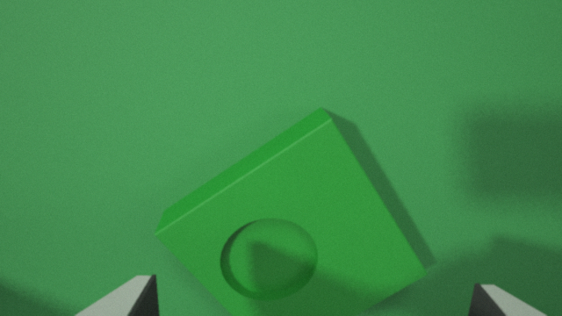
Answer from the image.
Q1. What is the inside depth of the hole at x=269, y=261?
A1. 0.4 cm

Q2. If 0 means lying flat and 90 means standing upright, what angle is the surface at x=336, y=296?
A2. 0°

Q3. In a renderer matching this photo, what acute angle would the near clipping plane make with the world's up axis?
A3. 69°

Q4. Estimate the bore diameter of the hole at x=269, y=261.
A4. 3.5 cm

